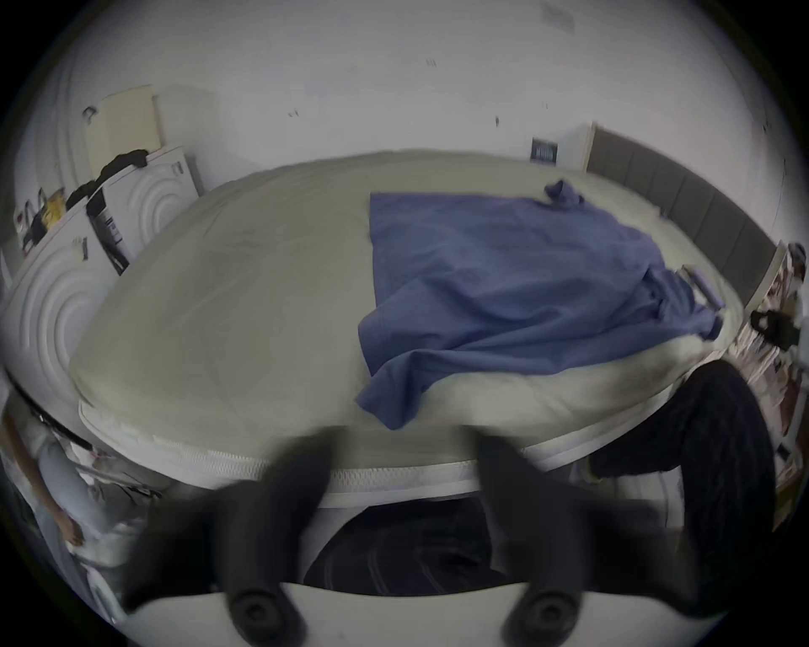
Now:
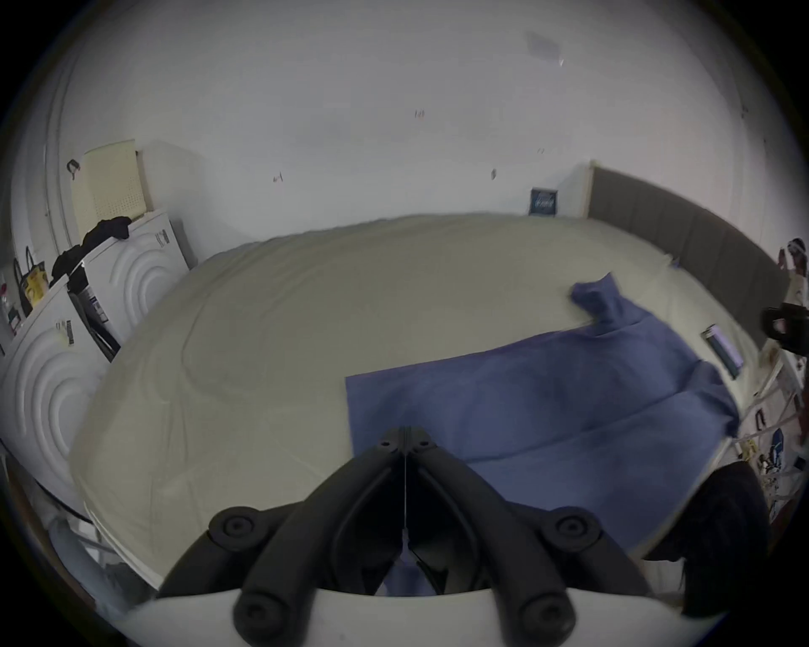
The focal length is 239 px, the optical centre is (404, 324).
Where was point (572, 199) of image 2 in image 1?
[572, 154]
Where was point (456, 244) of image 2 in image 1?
[456, 166]
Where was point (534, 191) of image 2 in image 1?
[534, 141]
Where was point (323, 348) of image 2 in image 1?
[338, 211]
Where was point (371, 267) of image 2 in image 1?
[380, 173]
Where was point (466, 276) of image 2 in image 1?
[462, 181]
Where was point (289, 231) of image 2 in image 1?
[299, 162]
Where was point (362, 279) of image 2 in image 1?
[372, 179]
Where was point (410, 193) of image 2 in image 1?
[416, 131]
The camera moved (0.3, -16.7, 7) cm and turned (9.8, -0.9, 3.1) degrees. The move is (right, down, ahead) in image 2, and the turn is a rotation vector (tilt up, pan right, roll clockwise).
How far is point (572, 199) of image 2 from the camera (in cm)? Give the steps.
Match in image 1: (572, 154)
Lens distortion: too large to triangulate
Depth by eye ≈ 99.9 cm
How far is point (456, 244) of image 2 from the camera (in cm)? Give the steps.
Match in image 1: (456, 166)
Lens distortion: too large to triangulate
Depth by eye ≈ 63.7 cm
